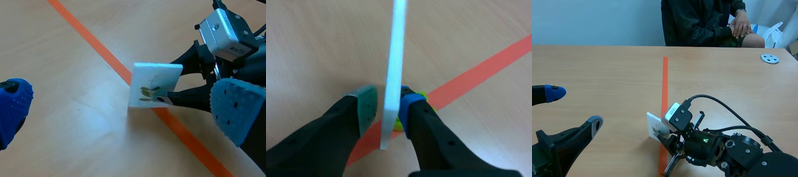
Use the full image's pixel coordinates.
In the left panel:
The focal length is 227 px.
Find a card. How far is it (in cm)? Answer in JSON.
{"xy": [153, 84], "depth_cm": 29.8}
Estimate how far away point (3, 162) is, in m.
0.289
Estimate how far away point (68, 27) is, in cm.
44.2
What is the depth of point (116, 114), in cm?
33.3
